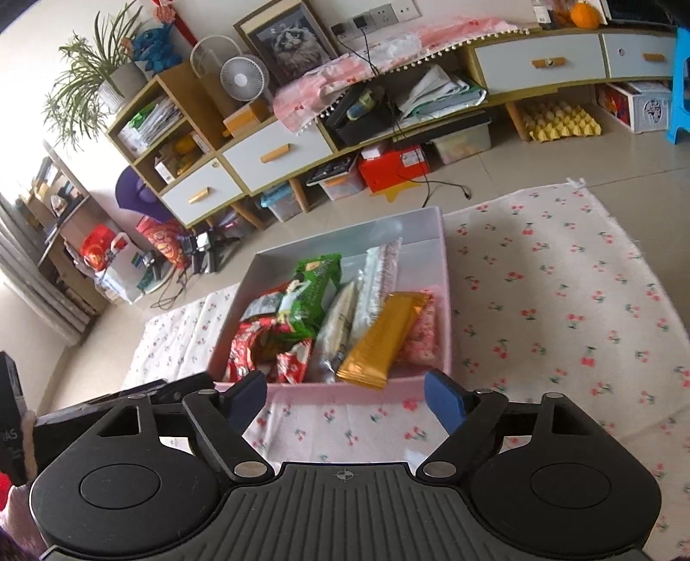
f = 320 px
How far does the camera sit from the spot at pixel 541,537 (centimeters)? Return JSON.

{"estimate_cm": 3.3}

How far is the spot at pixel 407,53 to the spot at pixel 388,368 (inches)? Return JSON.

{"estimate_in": 36.1}

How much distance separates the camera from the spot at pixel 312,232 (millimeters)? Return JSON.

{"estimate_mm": 1131}

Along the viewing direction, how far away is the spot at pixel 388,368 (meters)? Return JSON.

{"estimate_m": 0.225}

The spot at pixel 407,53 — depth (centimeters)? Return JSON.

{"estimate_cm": 72.4}

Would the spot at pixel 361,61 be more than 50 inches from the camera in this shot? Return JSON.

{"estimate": false}

